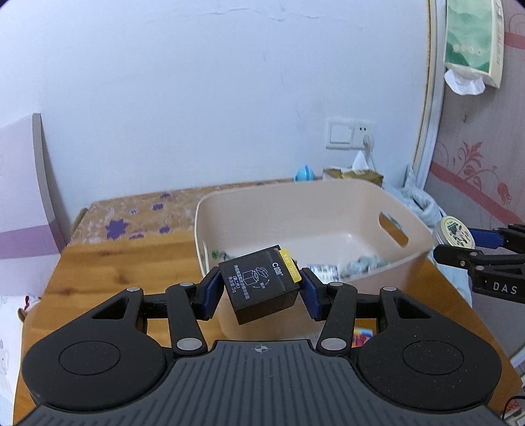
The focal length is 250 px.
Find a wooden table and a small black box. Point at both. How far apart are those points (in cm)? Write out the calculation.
Wooden table: at (108, 272), depth ≈ 36.3 cm
Small black box: at (259, 287), depth ≈ 12.5 cm
Offset across the image ≈ 27.6 cm
Depth offset = 36.3 - 12.5 = 23.8 cm
Total distance = √(offset across the image² + depth offset²) = √(27.6² + 23.8²) = 36.4 cm
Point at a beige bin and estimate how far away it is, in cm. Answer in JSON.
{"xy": [361, 197], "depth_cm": 41.4}
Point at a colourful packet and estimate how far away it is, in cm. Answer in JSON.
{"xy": [363, 336], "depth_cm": 25.6}
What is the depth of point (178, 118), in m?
0.54
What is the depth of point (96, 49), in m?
0.38
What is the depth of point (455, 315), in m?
0.28
